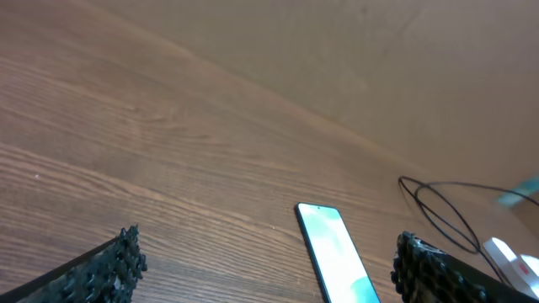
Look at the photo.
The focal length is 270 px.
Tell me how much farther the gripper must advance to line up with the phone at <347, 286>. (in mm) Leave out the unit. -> 137
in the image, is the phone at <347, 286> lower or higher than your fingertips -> lower
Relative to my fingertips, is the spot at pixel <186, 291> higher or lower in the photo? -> lower
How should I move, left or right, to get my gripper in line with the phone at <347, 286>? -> right
